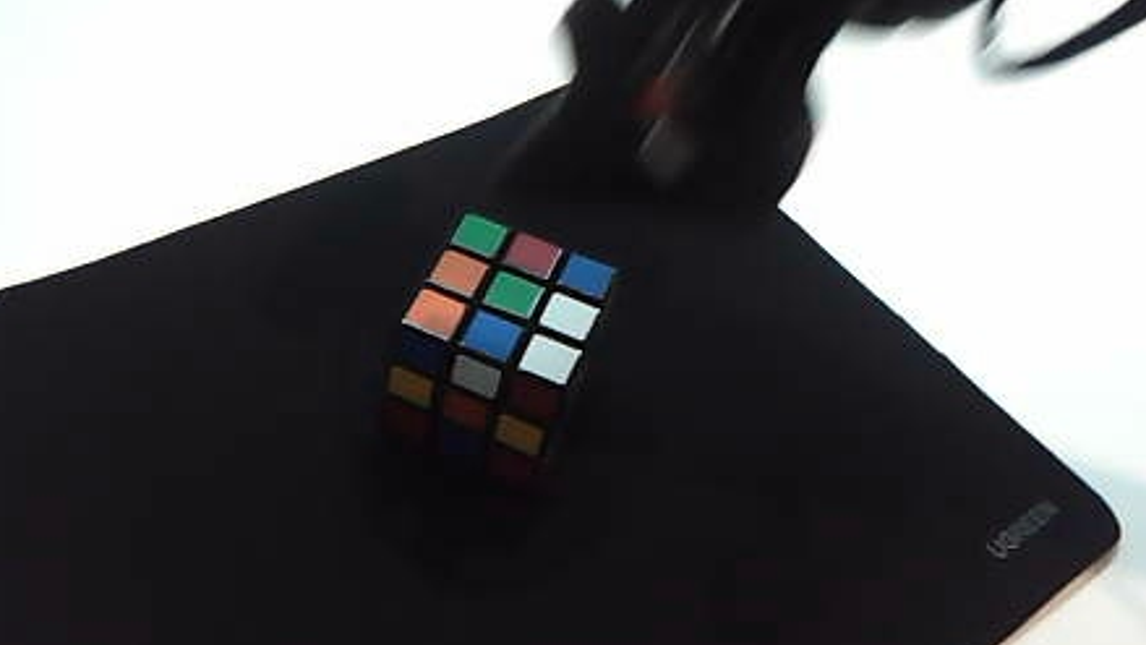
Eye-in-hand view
the cube seen at <499, 322> physical width - 5.6 centimeters
longest side of the cube seen at <499, 322> - 8.7 centimeters
the cube seen at <499, 322> distance from lens - 36.9 centimeters
